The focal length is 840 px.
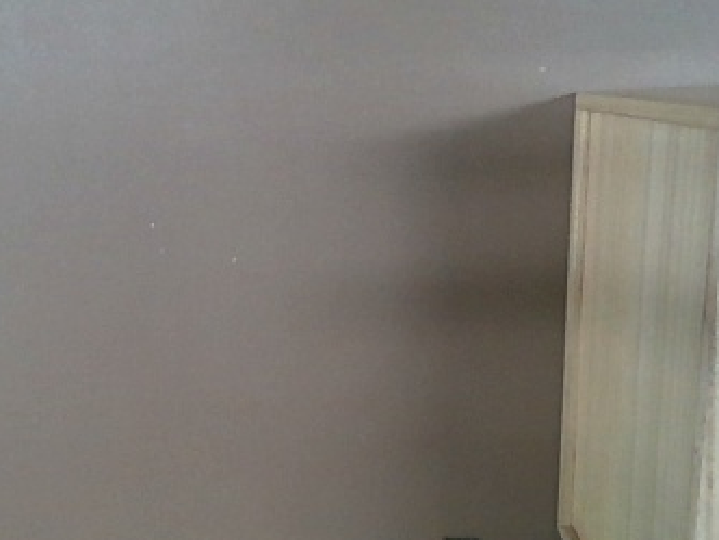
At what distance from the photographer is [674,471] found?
494mm

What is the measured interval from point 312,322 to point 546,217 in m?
0.188

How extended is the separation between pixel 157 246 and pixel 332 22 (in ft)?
0.672

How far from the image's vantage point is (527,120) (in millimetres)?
620

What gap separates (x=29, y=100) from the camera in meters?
0.580

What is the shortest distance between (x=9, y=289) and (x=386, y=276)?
0.938 feet

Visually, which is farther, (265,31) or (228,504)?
(228,504)

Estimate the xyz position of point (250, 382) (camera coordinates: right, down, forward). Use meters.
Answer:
(-0.085, 0.087, 0.648)

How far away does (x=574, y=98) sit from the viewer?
24.38 inches

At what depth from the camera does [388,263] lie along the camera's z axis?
2.084 ft

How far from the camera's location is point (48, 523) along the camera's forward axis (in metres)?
0.660

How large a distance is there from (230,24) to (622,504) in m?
0.417

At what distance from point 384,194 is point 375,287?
7.1 centimetres

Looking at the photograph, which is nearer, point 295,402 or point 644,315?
point 644,315

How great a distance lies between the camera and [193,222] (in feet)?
2.013

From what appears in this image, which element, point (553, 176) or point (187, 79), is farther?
point (553, 176)

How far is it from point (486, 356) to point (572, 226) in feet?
0.381

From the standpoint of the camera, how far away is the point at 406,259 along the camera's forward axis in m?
0.636

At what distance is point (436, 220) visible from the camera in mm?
631

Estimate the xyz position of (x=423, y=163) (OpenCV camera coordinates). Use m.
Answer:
(0.045, -0.077, 0.620)

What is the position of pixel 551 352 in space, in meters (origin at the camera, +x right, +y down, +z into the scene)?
(0.144, 0.063, 0.664)

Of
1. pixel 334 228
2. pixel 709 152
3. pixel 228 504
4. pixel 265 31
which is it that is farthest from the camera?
pixel 228 504

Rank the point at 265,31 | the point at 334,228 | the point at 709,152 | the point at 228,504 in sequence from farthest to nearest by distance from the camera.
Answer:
the point at 228,504 > the point at 334,228 > the point at 265,31 > the point at 709,152
